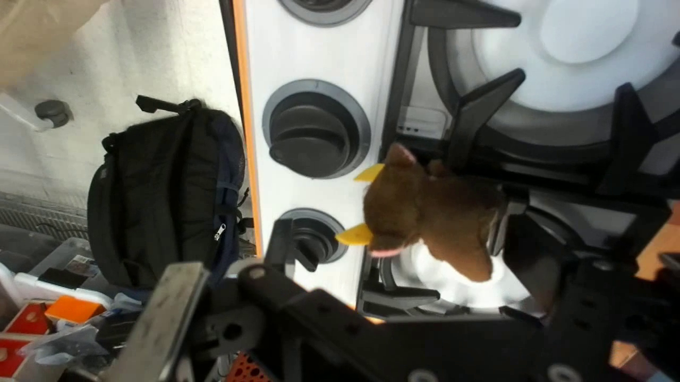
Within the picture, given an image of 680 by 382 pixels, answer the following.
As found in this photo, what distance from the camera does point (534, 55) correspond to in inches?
6.02

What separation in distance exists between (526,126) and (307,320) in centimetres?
13.8

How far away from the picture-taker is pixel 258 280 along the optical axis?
0.104 meters

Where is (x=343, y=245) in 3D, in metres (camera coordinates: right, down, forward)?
(0.002, 0.034, 0.243)

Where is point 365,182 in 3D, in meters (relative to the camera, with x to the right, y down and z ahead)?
(0.014, -0.005, 0.213)

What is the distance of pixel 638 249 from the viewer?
0.645ft

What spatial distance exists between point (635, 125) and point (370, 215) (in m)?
0.108

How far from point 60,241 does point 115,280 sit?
481 mm

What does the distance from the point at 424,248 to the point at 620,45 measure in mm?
133

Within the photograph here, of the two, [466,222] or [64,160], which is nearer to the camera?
[466,222]

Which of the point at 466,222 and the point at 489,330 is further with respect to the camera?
the point at 466,222

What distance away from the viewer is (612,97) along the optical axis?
0.507ft

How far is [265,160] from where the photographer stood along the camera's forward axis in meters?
0.222

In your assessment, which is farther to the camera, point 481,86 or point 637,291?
point 481,86

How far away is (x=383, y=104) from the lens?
0.184m

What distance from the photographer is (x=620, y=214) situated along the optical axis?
0.612 feet

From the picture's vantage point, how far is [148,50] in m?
0.800
